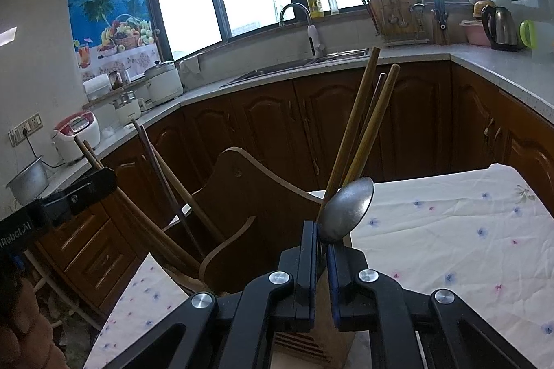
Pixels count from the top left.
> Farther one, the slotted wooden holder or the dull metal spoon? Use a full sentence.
Of the two, the slotted wooden holder and the dull metal spoon, the farther is the slotted wooden holder.
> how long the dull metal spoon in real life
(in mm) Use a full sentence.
The span of the dull metal spoon along its longest direction is 33 mm.
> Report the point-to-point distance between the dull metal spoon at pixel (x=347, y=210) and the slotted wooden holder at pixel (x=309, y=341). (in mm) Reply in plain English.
Straight-line distance, the dull metal spoon to the slotted wooden holder: 110 mm.
